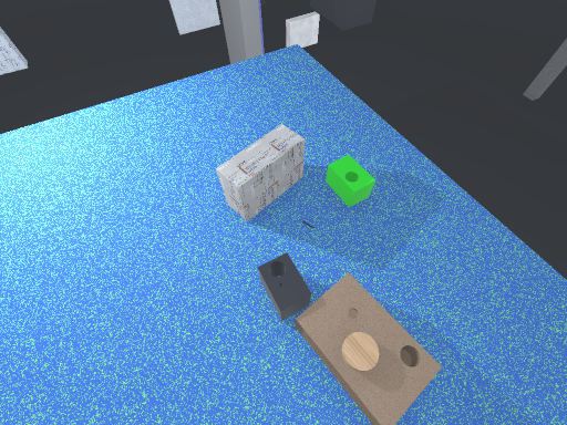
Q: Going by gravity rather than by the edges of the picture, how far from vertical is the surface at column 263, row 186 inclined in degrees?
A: 0
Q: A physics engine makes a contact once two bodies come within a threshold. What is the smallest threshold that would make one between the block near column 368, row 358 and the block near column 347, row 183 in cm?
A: 19.0
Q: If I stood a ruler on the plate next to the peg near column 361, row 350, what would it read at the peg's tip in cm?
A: 1.5
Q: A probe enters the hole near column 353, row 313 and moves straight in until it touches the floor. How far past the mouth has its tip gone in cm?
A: 0.5
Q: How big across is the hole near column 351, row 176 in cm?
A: 3.1
